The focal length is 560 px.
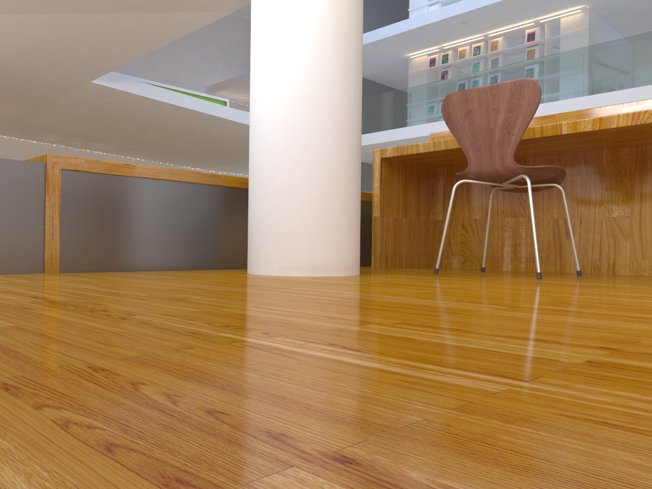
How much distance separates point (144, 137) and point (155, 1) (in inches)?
239

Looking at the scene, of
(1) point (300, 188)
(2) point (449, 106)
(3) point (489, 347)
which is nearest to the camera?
(3) point (489, 347)

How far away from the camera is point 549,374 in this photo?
46 cm

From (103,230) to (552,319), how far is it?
5.61 feet

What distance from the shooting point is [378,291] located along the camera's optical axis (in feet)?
4.33

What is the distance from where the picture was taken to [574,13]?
9.51 metres

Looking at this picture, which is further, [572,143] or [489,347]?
[572,143]

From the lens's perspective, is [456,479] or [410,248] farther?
[410,248]

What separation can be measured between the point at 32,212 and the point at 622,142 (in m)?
2.27

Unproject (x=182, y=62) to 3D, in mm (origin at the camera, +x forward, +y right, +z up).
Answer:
(14639, -3722, 4729)

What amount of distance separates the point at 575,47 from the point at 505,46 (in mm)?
1396

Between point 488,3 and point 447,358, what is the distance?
10048mm

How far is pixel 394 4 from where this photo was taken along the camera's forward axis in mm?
14238

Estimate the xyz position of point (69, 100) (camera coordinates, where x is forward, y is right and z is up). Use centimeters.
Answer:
(929, -423, 237)

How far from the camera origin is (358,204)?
2091 millimetres

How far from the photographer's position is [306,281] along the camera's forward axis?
5.52 ft

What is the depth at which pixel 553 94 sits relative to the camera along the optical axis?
865 cm

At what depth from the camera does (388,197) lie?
287 cm

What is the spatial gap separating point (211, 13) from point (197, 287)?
5.78 metres

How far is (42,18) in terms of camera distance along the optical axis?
20.8 ft

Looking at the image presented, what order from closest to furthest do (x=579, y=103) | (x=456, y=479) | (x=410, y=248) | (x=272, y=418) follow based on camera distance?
(x=456, y=479) < (x=272, y=418) < (x=410, y=248) < (x=579, y=103)

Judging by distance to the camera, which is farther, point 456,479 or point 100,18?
point 100,18

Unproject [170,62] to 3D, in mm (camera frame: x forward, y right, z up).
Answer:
(14400, -3954, 4652)
